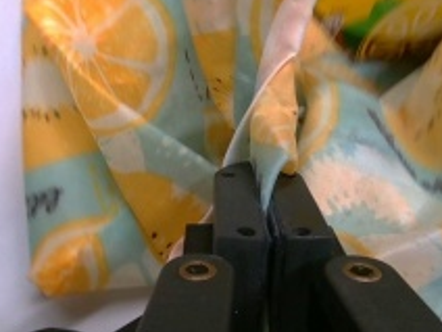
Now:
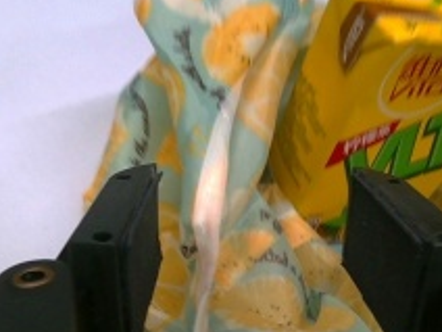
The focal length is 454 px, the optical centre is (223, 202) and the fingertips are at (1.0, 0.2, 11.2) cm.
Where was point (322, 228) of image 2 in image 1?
[342, 36]
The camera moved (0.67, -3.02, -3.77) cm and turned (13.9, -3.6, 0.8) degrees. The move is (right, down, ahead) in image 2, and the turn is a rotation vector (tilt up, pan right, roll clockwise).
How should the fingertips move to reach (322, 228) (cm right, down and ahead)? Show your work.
Match in image 1: (342, 36)
Lens distortion: small
Corrected for the turn = (342, 36) rotated by (-13.9, 3.6, -0.8) degrees = (364, 149)
Shift in y = 149 − 228 = -79 px
Pixels from centre = 149 − 202 = -53 px
Depth = (focal length × move down − pixels from centre × move ahead) ÷ shift = (454 × (-3.02) − (-53) × (-3.77)) ÷ (-79) = (-1371.08 − 199.81) ÷ (-79) = -1570.89 ÷ (-79) = 19.9 cm
Right of the camera = (x − centre x) × depth ÷ focal length = (322 − 223) × 19.9 ÷ 454 = 4.3 cm
Down from the camera = (y − centre y) × depth ÷ focal length = (228 − 202) × 19.9 ÷ 454 = 1.1 cm
From the fingertips = (right, down, depth) − fingertips = (4.3, 1.1, 19.9) − (1.0, 0.2, 11.2) = (3.3, 0.9, 8.7) cm
Would the fingertips close on that exact spot? no
